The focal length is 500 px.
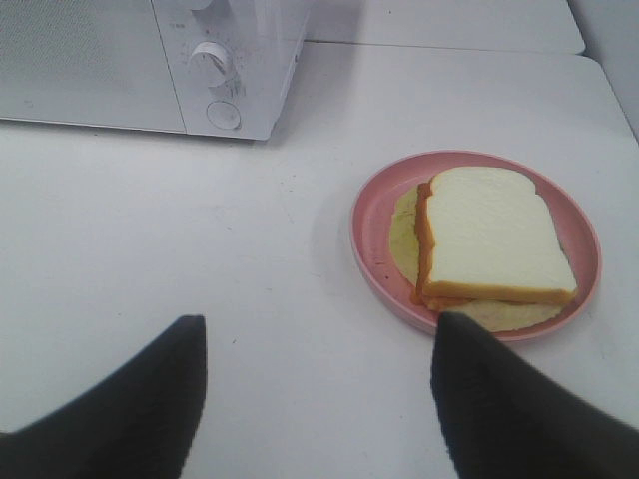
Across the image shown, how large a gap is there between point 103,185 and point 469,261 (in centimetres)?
37.3

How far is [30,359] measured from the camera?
0.390 m

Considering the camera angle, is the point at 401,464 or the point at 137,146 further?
the point at 137,146

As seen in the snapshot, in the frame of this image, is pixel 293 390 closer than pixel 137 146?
Yes

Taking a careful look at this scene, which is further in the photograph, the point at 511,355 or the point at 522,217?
the point at 522,217

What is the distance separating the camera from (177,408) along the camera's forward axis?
9.6 cm

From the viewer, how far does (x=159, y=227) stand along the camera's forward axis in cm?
48.1

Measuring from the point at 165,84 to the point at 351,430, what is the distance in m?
0.369

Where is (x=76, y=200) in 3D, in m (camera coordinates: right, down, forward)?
(-0.245, -0.021, 0.508)

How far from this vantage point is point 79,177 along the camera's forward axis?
53.1 centimetres

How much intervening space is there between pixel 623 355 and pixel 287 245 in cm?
28.5

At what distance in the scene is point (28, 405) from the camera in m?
0.365

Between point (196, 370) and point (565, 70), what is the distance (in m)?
0.692

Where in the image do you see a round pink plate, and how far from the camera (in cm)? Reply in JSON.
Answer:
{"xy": [584, 235], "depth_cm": 43.6}

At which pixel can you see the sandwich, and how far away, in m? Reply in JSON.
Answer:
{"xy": [494, 244], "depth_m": 0.391}

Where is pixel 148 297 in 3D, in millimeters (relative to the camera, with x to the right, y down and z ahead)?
(-145, 66, 426)

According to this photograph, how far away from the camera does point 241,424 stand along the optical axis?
13.93 inches

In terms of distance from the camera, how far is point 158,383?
0.087m

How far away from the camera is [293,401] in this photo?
1.194 ft
